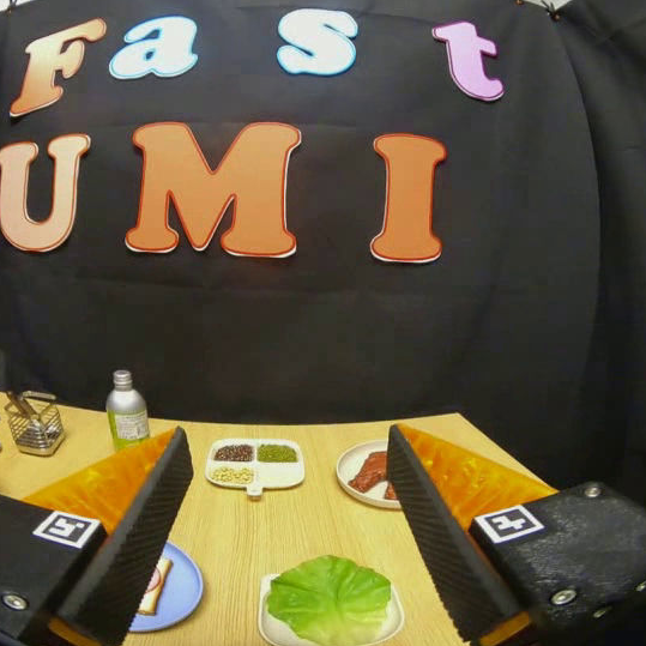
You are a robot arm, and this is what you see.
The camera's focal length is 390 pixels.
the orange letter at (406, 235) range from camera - 79 cm.
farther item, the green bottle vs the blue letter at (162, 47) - The blue letter.
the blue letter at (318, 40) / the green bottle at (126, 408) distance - 94 cm.
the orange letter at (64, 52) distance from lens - 77 cm.
